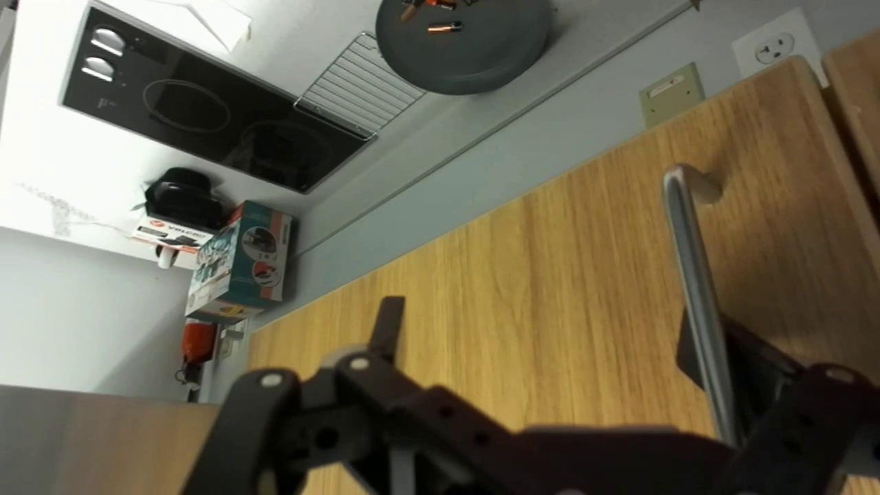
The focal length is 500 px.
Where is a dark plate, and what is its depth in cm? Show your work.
Position in the image: (463, 62)
Edges: (379, 47), (543, 47)
Span in the image = 543 − 379 = 164 px
Actual span ≈ 25.4 cm
Distance from the camera = focal length × actual span ÷ span in the image = 500 × 25.4 ÷ 164 = 77.4 cm
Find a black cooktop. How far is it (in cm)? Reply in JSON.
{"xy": [148, 84], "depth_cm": 88.0}
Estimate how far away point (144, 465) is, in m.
0.395
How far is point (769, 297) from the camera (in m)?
0.160
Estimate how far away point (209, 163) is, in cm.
111.3
